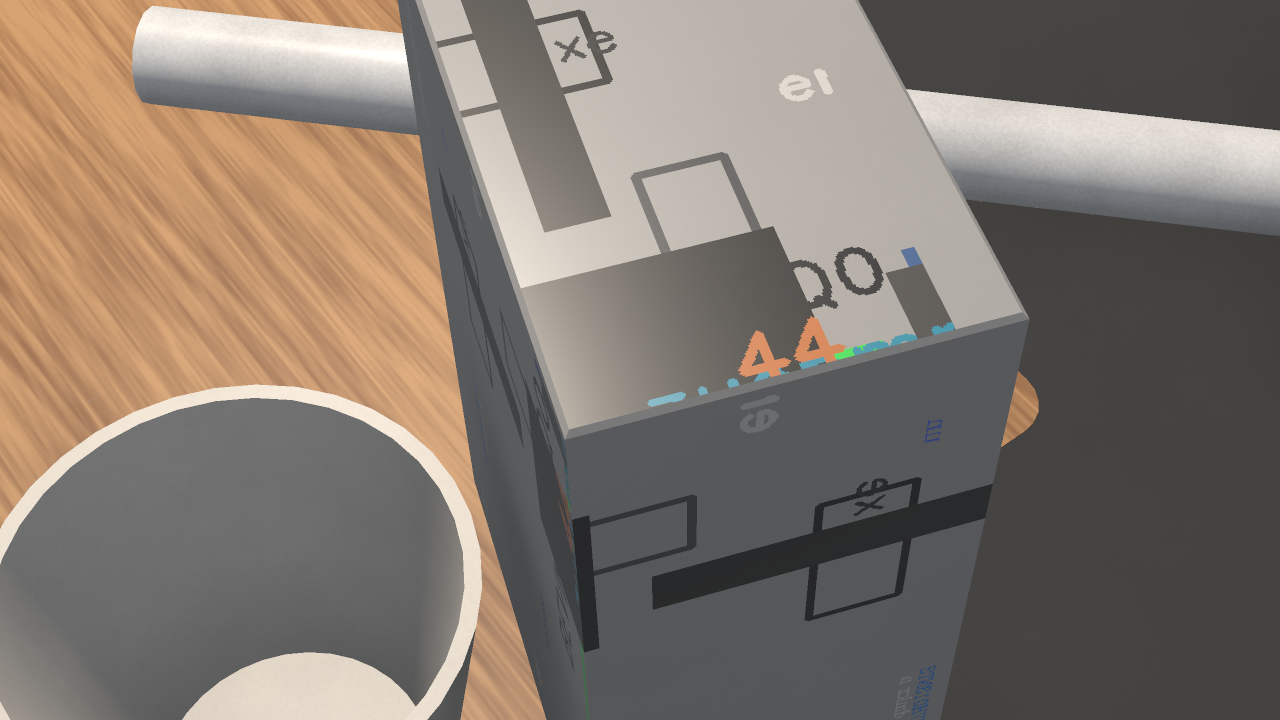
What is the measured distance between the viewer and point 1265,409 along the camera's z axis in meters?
0.446

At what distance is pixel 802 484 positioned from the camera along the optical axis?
0.270 metres

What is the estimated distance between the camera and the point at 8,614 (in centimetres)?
34.0

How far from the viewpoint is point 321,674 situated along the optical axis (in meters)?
0.406

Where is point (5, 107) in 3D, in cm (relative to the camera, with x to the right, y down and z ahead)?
(-16.4, -6.5, 51.1)

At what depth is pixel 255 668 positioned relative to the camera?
0.407 m

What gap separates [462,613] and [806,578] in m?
0.068

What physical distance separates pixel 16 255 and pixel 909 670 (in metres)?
0.261

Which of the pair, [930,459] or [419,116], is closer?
[930,459]

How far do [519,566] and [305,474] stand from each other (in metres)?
0.044

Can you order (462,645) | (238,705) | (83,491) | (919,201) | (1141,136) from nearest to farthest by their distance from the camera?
(919,201)
(462,645)
(83,491)
(238,705)
(1141,136)

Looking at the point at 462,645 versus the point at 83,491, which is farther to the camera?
the point at 83,491

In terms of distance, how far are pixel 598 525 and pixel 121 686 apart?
155mm

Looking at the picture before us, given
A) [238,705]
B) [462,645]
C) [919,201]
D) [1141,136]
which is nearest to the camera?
[919,201]

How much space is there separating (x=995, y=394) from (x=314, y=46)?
266 mm

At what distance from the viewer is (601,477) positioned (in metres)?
0.254

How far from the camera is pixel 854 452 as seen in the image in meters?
0.268

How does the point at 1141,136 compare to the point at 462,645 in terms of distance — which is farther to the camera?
the point at 1141,136

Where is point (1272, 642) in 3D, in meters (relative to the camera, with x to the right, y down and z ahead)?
(0.132, 0.059, 0.411)

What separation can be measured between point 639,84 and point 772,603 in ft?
0.260

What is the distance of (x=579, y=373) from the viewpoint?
0.250 meters

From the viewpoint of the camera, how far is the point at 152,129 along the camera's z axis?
1.656 ft

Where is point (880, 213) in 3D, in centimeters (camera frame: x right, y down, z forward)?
(3.2, -2.0, 26.5)
